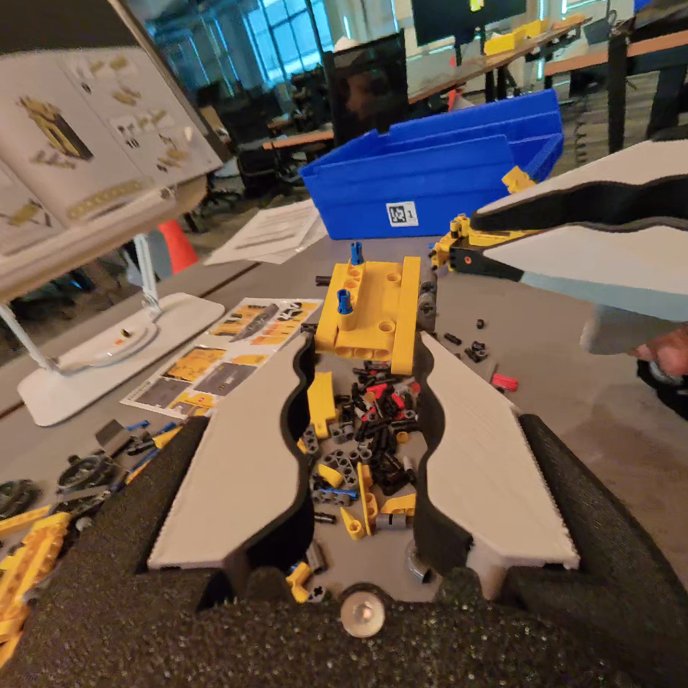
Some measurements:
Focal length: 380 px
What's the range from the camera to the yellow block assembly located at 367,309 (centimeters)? 16 centimeters
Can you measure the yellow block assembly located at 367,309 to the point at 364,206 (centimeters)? 40 centimeters
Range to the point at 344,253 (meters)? 0.53 meters
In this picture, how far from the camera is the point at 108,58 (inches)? 16 inches
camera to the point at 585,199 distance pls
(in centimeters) 13 centimeters
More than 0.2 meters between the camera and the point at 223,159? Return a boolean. True
